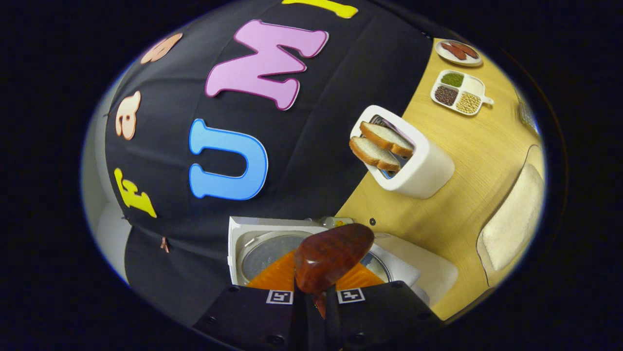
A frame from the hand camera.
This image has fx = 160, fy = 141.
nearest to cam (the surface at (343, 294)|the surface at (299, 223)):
The surface at (343, 294)
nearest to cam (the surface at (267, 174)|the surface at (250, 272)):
The surface at (250, 272)
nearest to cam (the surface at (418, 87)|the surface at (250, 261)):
The surface at (250, 261)
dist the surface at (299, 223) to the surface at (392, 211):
27.6 centimeters
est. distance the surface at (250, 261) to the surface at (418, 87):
70.6 centimeters
